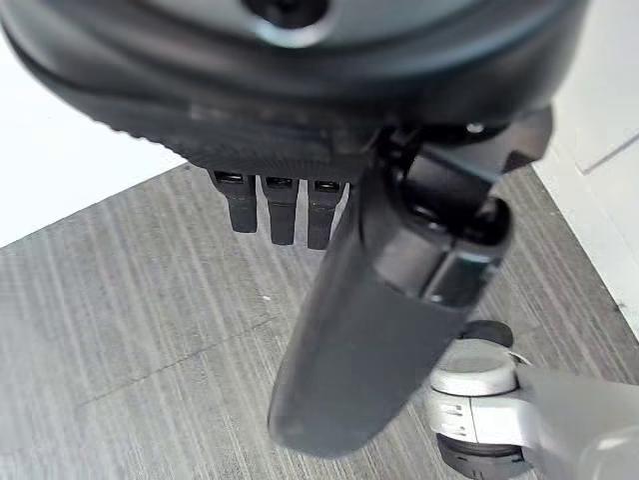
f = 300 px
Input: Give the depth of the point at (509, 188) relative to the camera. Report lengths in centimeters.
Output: The camera is 68.5 cm from the point at (509, 188).
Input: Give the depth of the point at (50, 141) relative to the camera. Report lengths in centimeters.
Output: The camera is 55.7 cm from the point at (50, 141).
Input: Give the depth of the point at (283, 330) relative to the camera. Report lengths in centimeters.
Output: The camera is 64.0 cm from the point at (283, 330).
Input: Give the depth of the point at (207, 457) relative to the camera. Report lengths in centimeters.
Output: The camera is 64.2 cm from the point at (207, 457).
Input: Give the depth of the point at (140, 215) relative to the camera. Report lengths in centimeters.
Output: The camera is 74.5 cm from the point at (140, 215).
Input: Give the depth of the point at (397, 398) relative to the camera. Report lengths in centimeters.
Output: The camera is 8.6 cm from the point at (397, 398).
